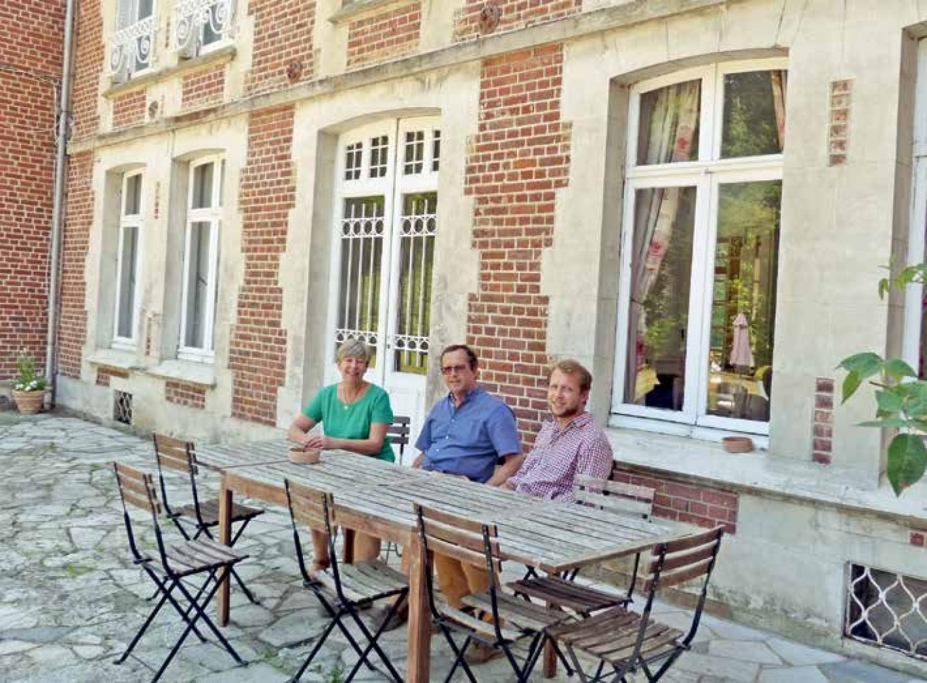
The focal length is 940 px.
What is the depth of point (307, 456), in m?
4.809
